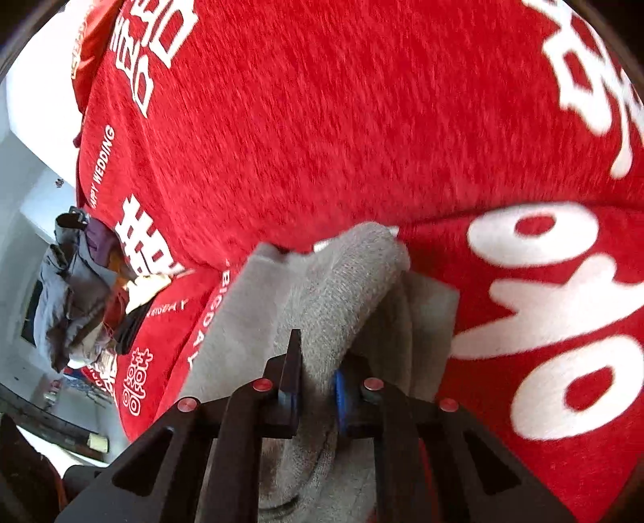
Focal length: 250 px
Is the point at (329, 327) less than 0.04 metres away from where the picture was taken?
No

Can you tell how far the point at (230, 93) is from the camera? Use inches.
6.4 inches

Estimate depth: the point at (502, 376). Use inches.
4.5 inches

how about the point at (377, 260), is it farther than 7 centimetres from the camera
Yes

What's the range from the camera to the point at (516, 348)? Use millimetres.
118 millimetres

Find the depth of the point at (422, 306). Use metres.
0.163 metres

